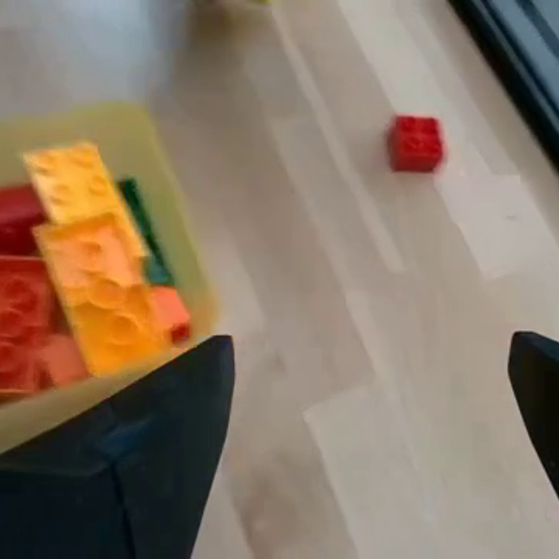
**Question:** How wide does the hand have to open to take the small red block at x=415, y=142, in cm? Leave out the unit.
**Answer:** 3.6

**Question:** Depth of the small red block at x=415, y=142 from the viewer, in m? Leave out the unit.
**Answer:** 0.324

